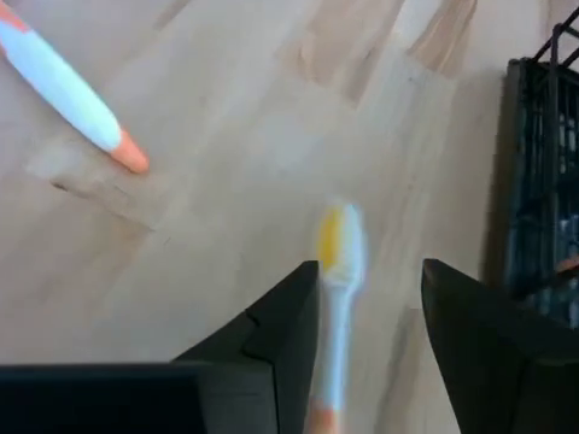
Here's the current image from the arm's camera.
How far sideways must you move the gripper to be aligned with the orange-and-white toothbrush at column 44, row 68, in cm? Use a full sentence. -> The arm's lateral step to align the jaws with the orange-and-white toothbrush at column 44, row 68 is 10.8 cm left.
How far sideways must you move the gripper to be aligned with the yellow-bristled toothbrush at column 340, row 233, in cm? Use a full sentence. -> The arm's lateral step to align the jaws with the yellow-bristled toothbrush at column 340, row 233 is 1.0 cm left.
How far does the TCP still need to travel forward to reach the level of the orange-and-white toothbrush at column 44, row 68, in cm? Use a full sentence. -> Measured along the approach axis, the fingertips are short of the orange-and-white toothbrush at column 44, row 68 by 4.0 cm.
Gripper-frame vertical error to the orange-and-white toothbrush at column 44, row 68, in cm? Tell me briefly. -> Move 5.5 cm up.
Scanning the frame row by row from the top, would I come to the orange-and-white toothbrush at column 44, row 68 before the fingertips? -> Yes.
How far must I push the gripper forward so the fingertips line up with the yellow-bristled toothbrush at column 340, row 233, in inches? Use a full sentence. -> The yellow-bristled toothbrush at column 340, row 233 lies ahead of the gripper tips, along the gripper axis, by 1.4 in.
